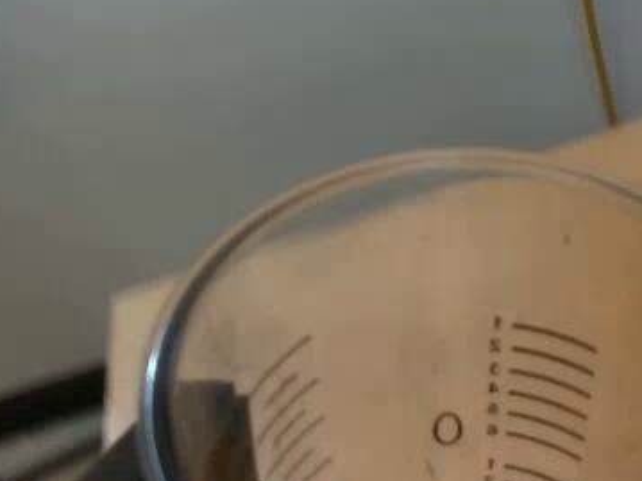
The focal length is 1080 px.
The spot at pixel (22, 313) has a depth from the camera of 1.37 metres.
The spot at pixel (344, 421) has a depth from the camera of 0.12 metres.
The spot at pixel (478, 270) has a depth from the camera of 0.11 metres.
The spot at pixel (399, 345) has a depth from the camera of 0.12 metres.
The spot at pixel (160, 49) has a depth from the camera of 1.12 metres.
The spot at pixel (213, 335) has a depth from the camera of 0.10 metres.
